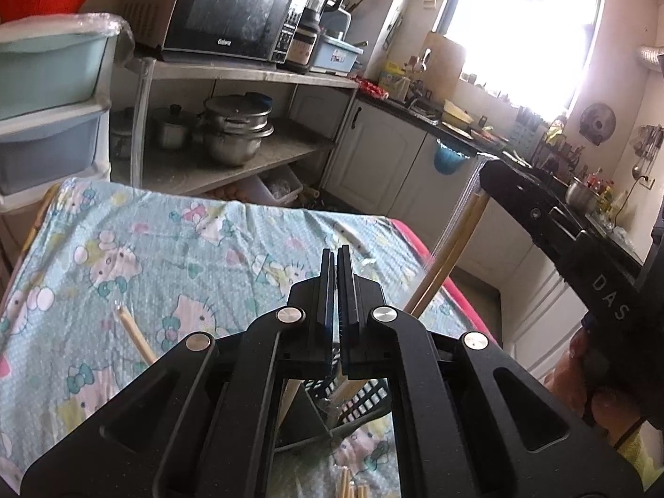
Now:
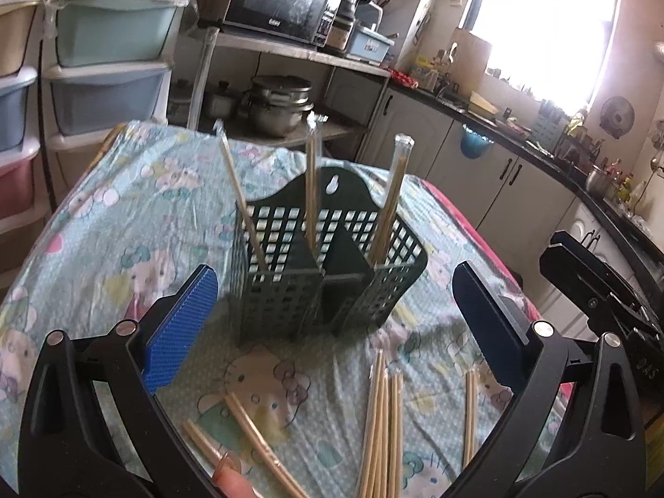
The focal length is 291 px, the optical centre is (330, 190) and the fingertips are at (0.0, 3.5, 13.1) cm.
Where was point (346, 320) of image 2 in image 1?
[308, 441]
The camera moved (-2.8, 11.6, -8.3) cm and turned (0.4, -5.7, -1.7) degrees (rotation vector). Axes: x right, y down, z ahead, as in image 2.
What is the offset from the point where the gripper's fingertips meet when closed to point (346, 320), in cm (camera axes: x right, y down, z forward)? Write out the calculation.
In image 1: (308, 441)
Lens distortion: too large to triangulate
Depth by eye ≈ 28.3 cm
Right of the camera ≈ 1.8 cm
Down from the camera ≈ 13.6 cm
From the fingertips = (right, down, depth) − fingertips = (1.8, 13.6, 28.3) − (0.0, 3.5, 13.1) = (1.8, 10.1, 15.2) cm
Would closing now pinch that exact spot? no
